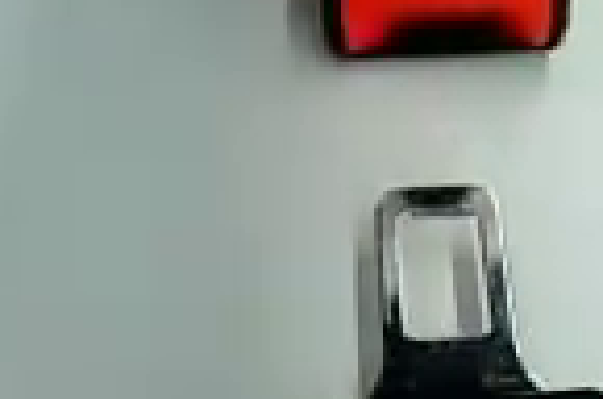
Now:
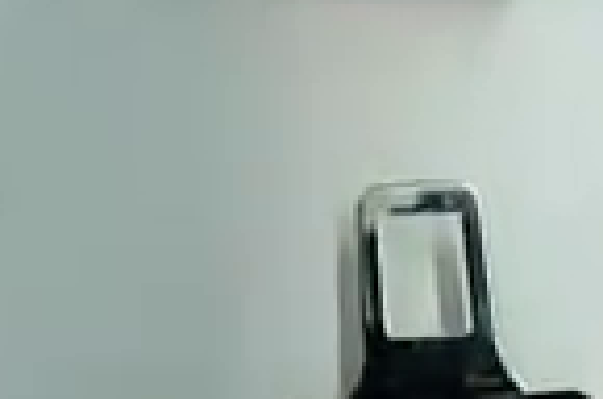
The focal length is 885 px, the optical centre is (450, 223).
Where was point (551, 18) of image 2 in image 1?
[592, 104]
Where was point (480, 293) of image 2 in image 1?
moved
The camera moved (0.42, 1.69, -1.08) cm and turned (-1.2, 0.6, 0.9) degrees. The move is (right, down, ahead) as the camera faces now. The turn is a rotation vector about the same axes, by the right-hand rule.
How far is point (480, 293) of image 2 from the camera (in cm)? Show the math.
Same point in image 1: it moved, so can't triangulate
Depth by eye ≈ 15.0 cm
